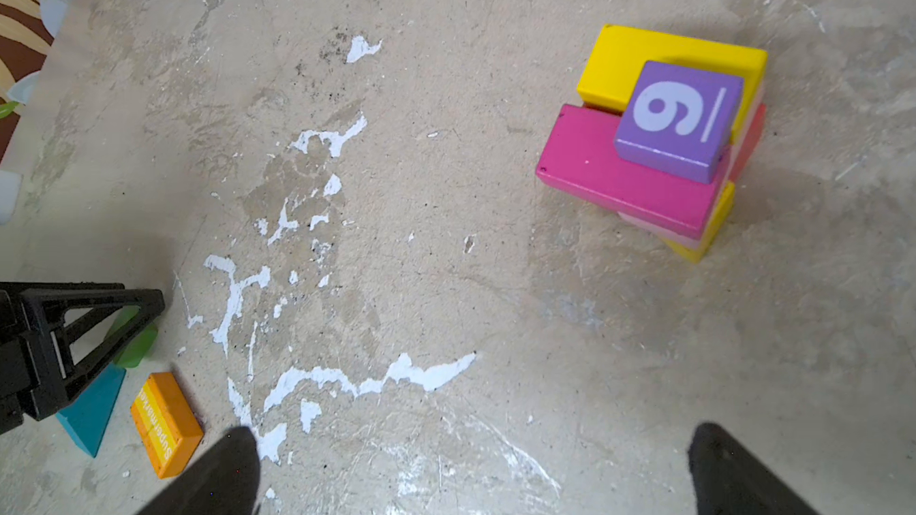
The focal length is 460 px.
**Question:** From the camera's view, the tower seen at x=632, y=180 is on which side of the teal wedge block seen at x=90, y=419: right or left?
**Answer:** right

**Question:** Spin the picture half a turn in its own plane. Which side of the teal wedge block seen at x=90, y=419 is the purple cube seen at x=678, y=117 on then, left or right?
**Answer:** left

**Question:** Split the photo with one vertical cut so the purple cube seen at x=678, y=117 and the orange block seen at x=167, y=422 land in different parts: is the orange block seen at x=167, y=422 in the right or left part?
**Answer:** left

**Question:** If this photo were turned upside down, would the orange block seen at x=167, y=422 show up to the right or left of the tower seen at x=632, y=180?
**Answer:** right

